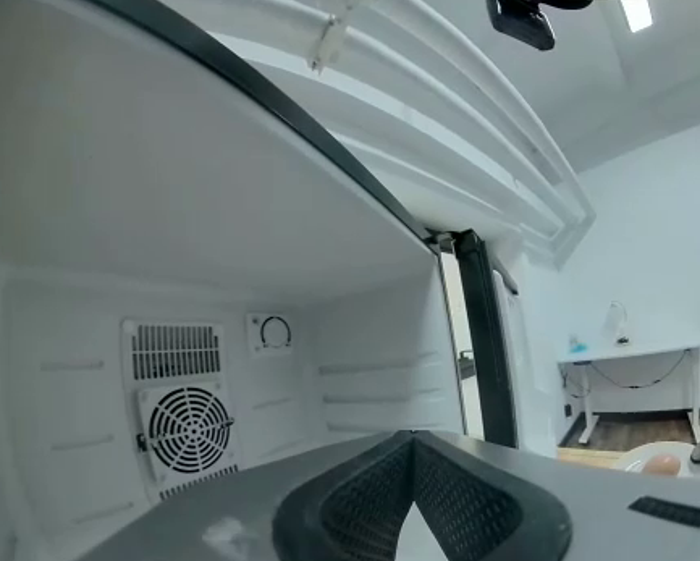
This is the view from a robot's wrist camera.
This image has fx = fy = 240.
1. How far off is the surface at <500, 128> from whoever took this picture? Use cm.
93.5 cm.
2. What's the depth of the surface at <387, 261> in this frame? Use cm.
Roughly 24.0 cm from the viewpoint.
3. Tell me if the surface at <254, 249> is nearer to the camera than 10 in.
yes
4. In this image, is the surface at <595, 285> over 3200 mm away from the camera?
no
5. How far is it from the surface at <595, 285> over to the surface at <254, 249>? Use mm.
I get 2623 mm.
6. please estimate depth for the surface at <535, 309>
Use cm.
133.9 cm, roughly.
